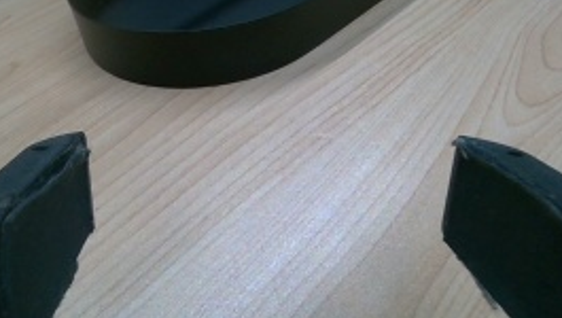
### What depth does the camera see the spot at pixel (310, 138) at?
Somewhere near 19.0 cm.

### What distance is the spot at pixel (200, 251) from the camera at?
The spot at pixel (200, 251) sits about 15.4 cm away.

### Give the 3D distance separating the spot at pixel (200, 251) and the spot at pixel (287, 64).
My estimate is 11.0 cm.

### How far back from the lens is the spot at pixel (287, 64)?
It's about 22.6 cm away.

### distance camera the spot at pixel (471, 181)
It's about 8.9 cm away.

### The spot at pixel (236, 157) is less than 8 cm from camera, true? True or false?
false

